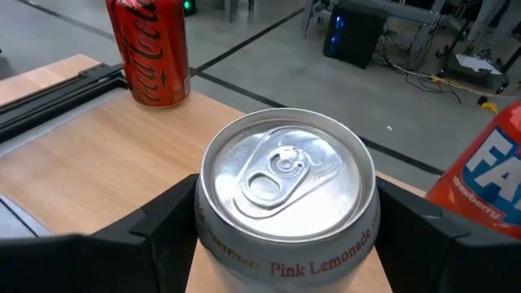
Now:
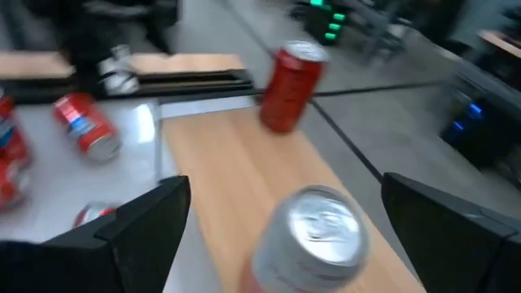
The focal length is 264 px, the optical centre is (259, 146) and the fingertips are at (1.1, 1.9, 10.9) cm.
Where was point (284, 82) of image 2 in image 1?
[135, 32]
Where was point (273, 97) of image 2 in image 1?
[135, 59]
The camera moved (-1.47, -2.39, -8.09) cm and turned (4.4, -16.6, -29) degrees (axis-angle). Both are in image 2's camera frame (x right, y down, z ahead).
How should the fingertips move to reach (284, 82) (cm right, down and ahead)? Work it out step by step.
Match in image 1: (135, 32)
Lens distortion: small
Without the rotation = (135, 32) rotated by (-4.4, 16.6, 29) degrees = (277, 37)
Shift in y = 37 - 82 = -45 px
Pixels from centre = 37 - 146 = -109 px
Depth = (focal length * move down - pixels from centre * move ahead) / shift = (264 * (-2.39) - (-109) * (-8.09)) / (-45) = (-630.96 - 881.81) / (-45) = -1512.77 / (-45) = 33.6 cm
Right of the camera = (x - centre x) * depth / focal length = (284 - 259) * 33.6 / 264 = 3.2 cm
Down from the camera = (y - centre y) * depth / focal length = (82 - 146) * 33.6 / 264 = -8.1 cm
From the fingertips = (right, down, depth) - fingertips = (3.2, -8.1, 33.6) - (1.1, 1.9, 10.9) = (2.1, -10.0, 22.7) cm
Would closing now pinch that exact spot? no
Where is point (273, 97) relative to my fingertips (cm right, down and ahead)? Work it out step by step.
Match in image 1: (135, 59)
Lens distortion: small
Without the rotation = (135, 59) rotated by (-4.4, 16.6, 29) degrees = (265, 58)
Shift in y = 58 - 97 = -39 px
Pixels from centre = 58 - 146 = -88 px
Depth = (focal length * move down - pixels from centre * move ahead) / shift = (264 * (-2.39) - (-88) * (-8.09)) / (-39) = (-630.96 - 711.92) / (-39) = -1342.88 / (-39) = 34.4 cm
Right of the camera = (x - centre x) * depth / focal length = (273 - 259) * 34.4 / 264 = 1.8 cm
Down from the camera = (y - centre y) * depth / focal length = (97 - 146) * 34.4 / 264 = -6.4 cm
From the fingertips = (right, down, depth) - fingertips = (1.8, -6.4, 34.4) - (1.1, 1.9, 10.9) = (0.7, -8.3, 23.5) cm
Would closing now pinch that exact spot? no
